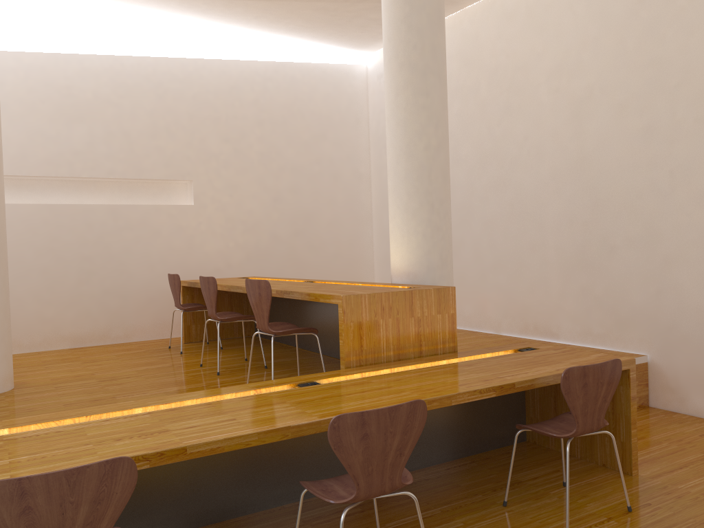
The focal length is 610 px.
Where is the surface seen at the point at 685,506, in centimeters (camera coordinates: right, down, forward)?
(151, 110, 277)

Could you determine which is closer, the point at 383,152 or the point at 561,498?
the point at 561,498

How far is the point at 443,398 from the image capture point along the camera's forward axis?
251 centimetres

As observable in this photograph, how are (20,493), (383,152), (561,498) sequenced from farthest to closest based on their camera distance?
(383,152) → (561,498) → (20,493)

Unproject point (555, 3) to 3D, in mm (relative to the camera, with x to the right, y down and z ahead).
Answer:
(1677, -2148, 5033)

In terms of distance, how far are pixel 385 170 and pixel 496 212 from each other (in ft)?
6.37

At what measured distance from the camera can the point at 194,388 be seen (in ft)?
12.8

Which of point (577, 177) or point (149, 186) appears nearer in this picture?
point (577, 177)

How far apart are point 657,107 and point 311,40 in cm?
395

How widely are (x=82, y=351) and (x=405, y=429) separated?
175 inches

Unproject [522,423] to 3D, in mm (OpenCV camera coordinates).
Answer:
(1051, 983, 3749)

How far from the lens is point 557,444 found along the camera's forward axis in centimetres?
355

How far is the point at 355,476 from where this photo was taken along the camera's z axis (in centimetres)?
199

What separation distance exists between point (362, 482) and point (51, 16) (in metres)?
5.75

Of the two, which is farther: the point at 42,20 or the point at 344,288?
the point at 42,20

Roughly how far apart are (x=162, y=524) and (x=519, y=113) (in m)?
4.37

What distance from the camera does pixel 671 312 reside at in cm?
428

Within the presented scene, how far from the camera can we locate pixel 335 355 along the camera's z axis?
4769 mm

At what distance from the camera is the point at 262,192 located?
6.84m

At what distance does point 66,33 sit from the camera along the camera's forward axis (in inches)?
234

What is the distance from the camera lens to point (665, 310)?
4.32m

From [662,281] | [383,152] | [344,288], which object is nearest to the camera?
[344,288]

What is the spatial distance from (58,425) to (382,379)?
1.37 meters
